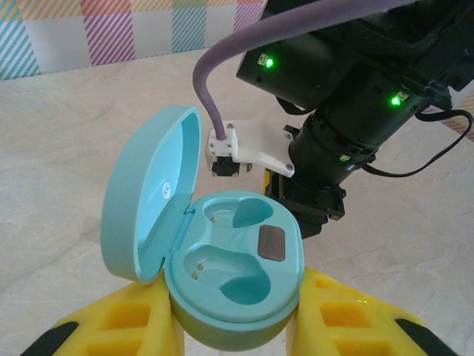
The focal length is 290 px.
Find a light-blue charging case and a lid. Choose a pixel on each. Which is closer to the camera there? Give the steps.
Light-blue charging case: at (219, 259), depth ≈ 8.6 cm
Lid: at (145, 162), depth ≈ 6.3 cm
Comparison: 6.3 < 8.6
Closer to the camera: lid
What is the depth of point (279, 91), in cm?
19.5
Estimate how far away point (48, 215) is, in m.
0.31
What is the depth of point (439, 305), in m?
0.32
